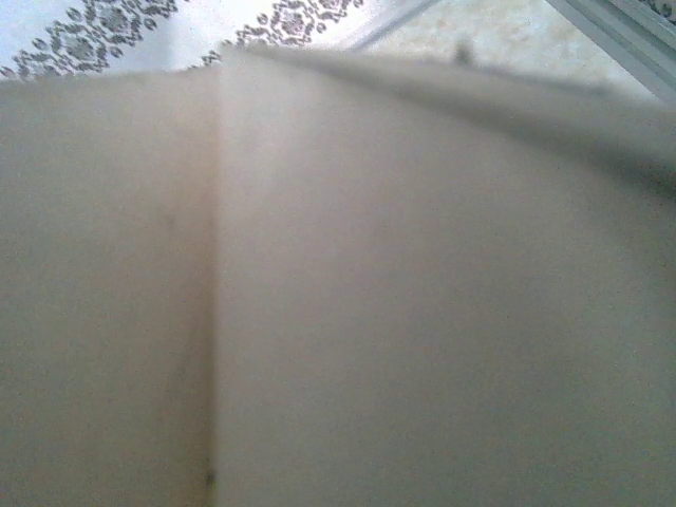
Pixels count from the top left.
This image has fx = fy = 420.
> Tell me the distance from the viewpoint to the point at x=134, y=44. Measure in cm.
Somewhere near 52.9 cm.
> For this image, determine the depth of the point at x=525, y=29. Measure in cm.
The point at x=525, y=29 sits about 46.9 cm away.
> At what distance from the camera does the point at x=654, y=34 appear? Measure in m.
0.423 m, roughly.
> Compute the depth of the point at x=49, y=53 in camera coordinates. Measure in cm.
Looks like 51.0 cm.
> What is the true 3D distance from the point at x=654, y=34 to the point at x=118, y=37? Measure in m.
Estimated: 0.610 m.
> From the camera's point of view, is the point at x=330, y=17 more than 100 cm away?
No.
